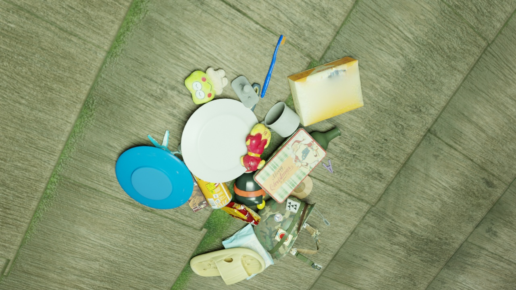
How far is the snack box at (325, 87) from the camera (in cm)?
107.3
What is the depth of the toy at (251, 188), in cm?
112.1
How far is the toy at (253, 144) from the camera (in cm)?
103.9
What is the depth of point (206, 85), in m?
0.977
